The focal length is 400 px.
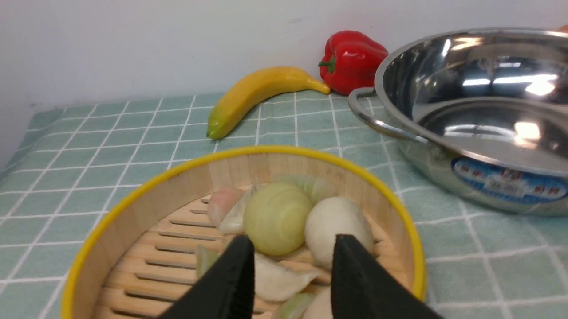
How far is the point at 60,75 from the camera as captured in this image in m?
0.555

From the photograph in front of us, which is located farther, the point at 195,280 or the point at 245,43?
the point at 245,43

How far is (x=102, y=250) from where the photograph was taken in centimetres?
27.9

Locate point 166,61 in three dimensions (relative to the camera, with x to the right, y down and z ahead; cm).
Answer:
(-16.2, -14.0, 54.7)

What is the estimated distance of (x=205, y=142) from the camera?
0.465 metres

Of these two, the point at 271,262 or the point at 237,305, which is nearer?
the point at 237,305

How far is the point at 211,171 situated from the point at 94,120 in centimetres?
27.7

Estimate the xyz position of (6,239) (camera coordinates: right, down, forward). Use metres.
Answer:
(-0.248, 0.067, 0.358)

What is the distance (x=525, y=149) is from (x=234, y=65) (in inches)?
14.44

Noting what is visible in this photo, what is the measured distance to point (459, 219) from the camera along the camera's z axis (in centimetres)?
33.8

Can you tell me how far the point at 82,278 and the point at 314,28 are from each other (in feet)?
1.327

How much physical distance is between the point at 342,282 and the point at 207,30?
18.94 inches

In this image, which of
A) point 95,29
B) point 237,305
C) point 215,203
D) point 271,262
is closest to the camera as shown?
point 237,305

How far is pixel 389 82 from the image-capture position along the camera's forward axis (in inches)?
16.22

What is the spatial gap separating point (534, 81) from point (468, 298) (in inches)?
11.53

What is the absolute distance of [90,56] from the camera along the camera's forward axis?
0.539m

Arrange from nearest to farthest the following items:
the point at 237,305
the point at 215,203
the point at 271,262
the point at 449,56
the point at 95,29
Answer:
the point at 237,305 → the point at 271,262 → the point at 215,203 → the point at 449,56 → the point at 95,29

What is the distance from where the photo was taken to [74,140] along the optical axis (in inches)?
19.43

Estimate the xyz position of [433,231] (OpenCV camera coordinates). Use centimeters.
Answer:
(12.1, 5.5, 33.0)

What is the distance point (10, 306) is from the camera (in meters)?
0.297

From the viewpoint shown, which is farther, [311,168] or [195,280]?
[311,168]

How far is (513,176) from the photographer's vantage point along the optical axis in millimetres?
289

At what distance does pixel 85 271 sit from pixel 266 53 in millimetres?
374
